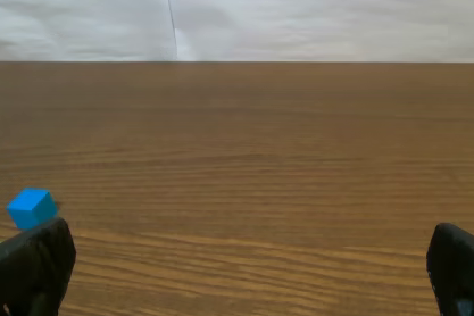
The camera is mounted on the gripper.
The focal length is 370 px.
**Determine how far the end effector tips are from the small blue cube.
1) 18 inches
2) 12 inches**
2

